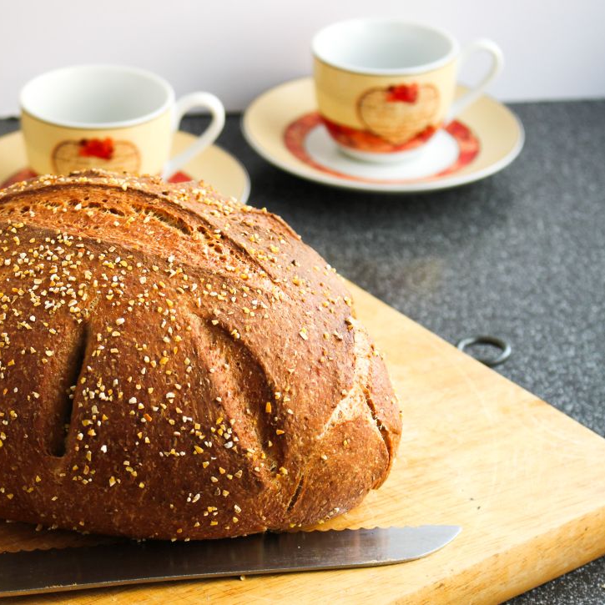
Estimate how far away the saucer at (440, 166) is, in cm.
88.5
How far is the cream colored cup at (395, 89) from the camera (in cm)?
85.5
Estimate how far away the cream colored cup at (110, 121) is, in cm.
81.4
